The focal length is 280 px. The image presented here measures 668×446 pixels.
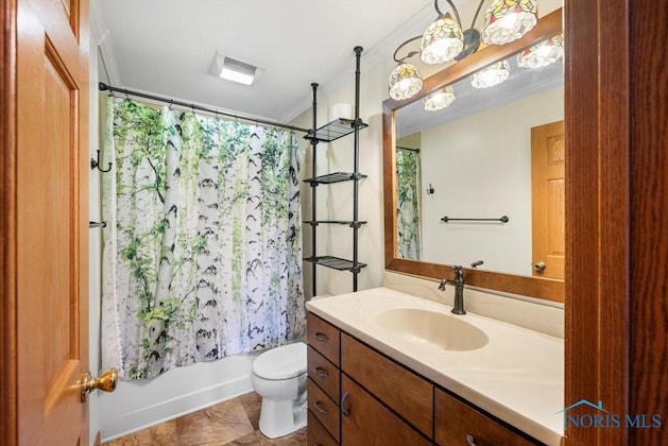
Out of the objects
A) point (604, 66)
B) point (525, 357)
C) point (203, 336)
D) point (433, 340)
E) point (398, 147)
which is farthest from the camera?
point (203, 336)

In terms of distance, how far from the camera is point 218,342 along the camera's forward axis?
78.2 inches

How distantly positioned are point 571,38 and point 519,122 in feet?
2.74

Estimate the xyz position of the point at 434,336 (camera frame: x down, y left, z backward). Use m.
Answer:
(0.50, -0.45, -1.22)

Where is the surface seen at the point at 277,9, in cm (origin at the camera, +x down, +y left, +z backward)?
(-109, 29, -141)

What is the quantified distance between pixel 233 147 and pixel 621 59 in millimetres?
2040

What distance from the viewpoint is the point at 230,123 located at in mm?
2026

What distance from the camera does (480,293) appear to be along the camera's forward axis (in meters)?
1.20

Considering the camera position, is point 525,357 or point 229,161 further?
point 229,161

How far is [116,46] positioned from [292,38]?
1094 mm

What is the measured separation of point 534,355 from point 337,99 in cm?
189

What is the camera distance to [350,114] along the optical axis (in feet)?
5.92

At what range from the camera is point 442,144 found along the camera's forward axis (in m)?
1.41

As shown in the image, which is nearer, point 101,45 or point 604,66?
point 604,66

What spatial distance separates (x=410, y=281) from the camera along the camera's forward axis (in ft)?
4.93

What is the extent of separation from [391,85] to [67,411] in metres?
1.64

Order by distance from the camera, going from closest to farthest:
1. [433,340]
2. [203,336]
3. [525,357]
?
1. [525,357]
2. [433,340]
3. [203,336]

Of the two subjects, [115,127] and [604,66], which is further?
[115,127]

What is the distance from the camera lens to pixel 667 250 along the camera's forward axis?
12.3 inches

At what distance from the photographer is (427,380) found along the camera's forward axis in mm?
792

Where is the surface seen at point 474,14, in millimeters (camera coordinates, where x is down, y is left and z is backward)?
(-928, -625, -1225)

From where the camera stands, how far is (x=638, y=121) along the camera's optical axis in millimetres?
323

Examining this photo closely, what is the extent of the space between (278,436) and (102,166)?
6.28ft
